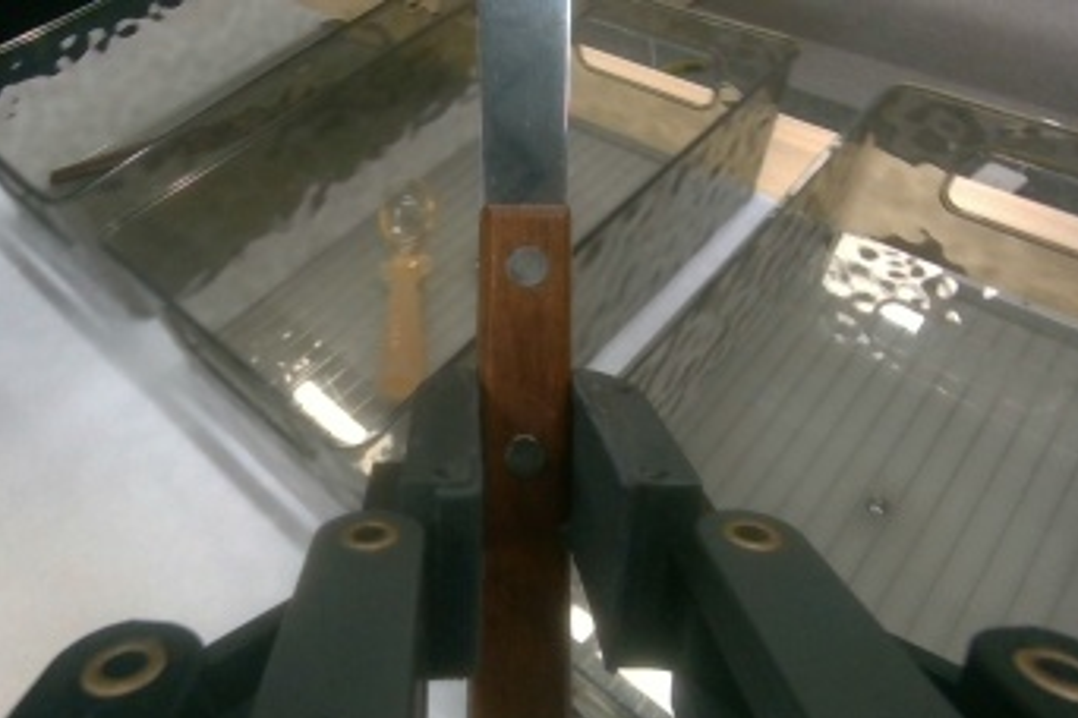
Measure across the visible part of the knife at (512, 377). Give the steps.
Physical span ≈ 1.1 cm
Opposite edges: (480, 377), (568, 377)
Span in the image = 568 - 480 = 88 px
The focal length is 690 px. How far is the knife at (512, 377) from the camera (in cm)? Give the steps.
Depth = focal length * physical span / span in the image = 690 * 1.1 / 88 = 8.6 cm
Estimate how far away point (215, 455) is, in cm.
28.8
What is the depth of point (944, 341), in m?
0.282
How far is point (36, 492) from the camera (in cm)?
28.6
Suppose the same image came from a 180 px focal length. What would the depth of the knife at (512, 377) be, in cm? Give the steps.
Depth = focal length * physical span / span in the image = 180 * 1.1 / 88 = 2.3 cm
